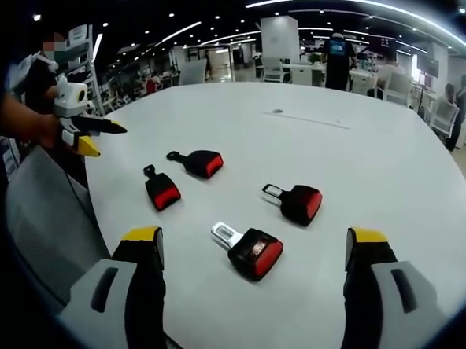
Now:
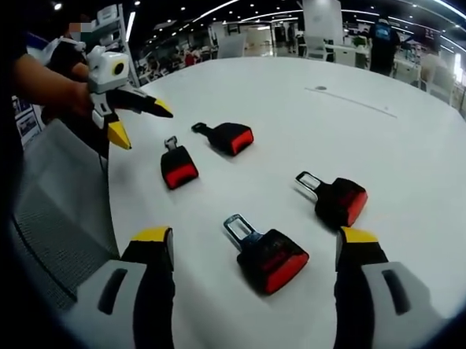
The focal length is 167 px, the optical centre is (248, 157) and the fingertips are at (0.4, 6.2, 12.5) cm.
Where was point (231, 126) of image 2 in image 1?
[203, 153]
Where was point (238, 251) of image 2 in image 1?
[226, 250]
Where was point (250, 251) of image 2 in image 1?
[236, 247]
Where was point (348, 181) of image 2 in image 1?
[304, 186]
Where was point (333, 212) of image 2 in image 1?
[295, 211]
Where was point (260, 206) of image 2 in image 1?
[237, 214]
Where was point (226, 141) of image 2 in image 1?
[201, 166]
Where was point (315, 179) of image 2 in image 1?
[277, 189]
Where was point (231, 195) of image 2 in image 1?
[212, 209]
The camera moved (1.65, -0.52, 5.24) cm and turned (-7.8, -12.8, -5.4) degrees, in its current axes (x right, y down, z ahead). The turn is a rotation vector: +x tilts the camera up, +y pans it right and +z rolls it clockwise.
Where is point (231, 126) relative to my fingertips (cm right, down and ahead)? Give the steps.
In image 1: (203, 153)
Lens distortion: too large to triangulate
Estimated depth: about 29.1 cm
Right of the camera = (x - centre x) * depth / focal length = (231 - 248) * 29.1 / 167 = -3.0 cm
Down from the camera = (y - centre y) * depth / focal length = (126 - 157) * 29.1 / 167 = -5.4 cm
Offset = (right, down, depth) - fingertips = (-3.0, -5.4, 29.1) - (0.4, 6.2, 12.5) = (-3.4, -11.6, 16.6) cm
Would closing now pinch that exact spot? no
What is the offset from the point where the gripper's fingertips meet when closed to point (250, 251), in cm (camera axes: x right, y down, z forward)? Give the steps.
In image 1: (236, 247)
Lens distortion: significant, but it mostly cancels in the depth
Without the rotation = (236, 247) rotated by (7.8, 12.8, 5.4) degrees = (266, 220)
Disparity in y = 220 - 251 = -31 px
Pixels from centre = 220 - 157 = 63 px
Depth = (focal length * move down - pixels from centre * move ahead) / disparity = (167 * (-0.52) - 63 * 5.24) / (-31) = (-86.84 - 330.12) / (-31) = -416.96 / (-31) = 13.5 cm
Right of the camera: about 0.2 cm
Down from the camera: about 8.6 cm
Offset = (right, down, depth) - fingertips = (0.2, 8.6, 13.5) - (0.4, 6.2, 12.5) = (-0.2, 2.4, 1.0) cm
Would closing now pinch that exact spot? no
